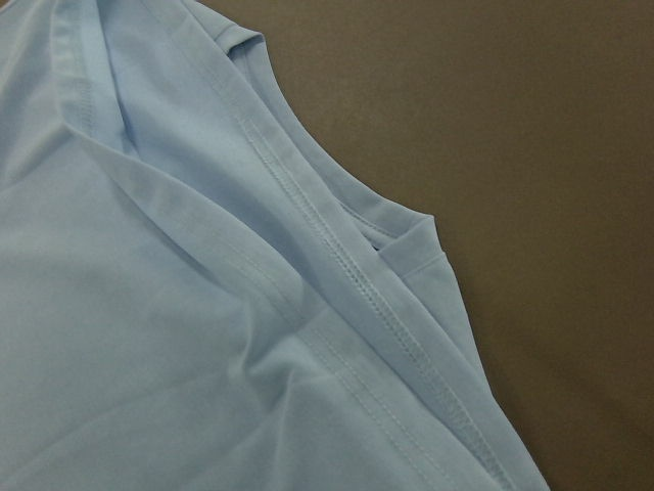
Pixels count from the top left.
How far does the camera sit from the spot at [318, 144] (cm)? 25.6
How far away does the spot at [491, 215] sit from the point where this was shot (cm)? 21.8
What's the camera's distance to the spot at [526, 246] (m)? 0.210
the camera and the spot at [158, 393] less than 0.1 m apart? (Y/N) N
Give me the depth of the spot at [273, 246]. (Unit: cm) 24.4
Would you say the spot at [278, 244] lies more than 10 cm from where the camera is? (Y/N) Y
